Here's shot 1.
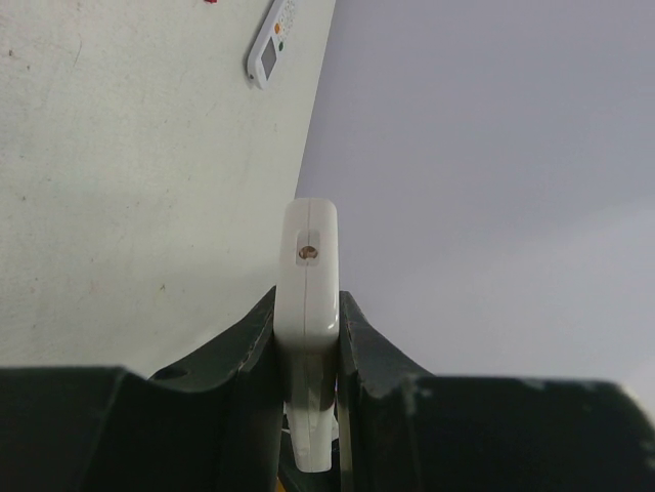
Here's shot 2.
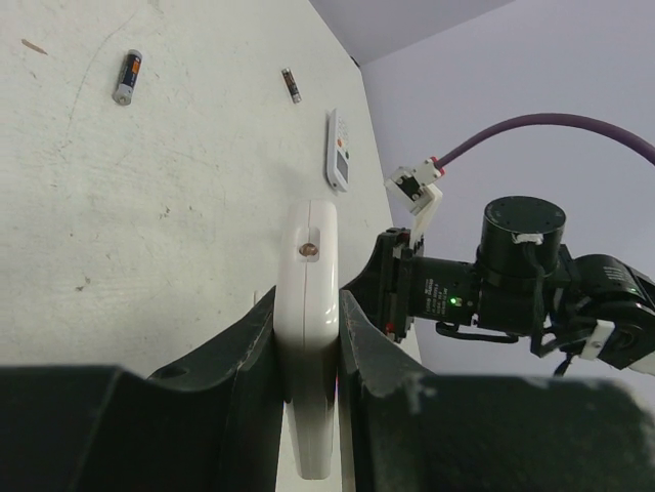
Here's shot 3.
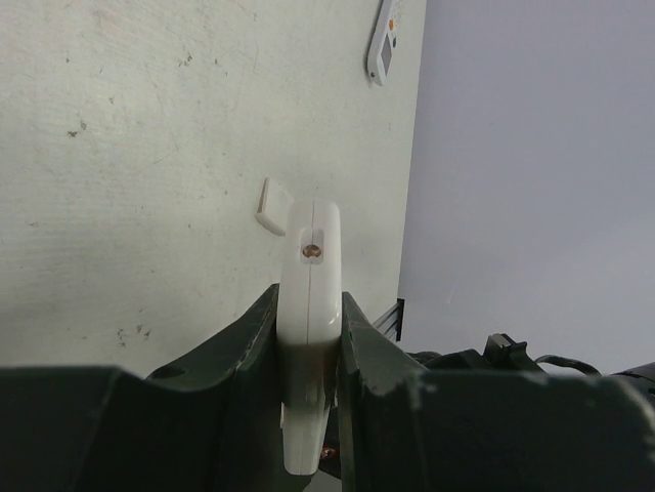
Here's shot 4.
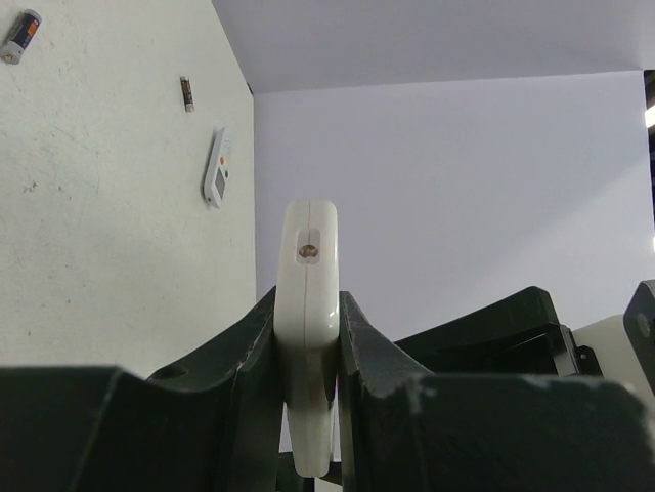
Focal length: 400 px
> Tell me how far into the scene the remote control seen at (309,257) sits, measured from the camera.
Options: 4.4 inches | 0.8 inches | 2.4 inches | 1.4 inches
4.4 inches
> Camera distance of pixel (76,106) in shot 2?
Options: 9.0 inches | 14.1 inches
9.0 inches
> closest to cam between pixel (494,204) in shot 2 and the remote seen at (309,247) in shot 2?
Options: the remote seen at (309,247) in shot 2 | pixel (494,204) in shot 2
the remote seen at (309,247) in shot 2
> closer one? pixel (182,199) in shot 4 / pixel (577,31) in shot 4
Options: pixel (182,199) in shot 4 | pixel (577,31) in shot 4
pixel (182,199) in shot 4
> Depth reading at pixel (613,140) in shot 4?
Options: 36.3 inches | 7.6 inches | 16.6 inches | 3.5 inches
36.3 inches
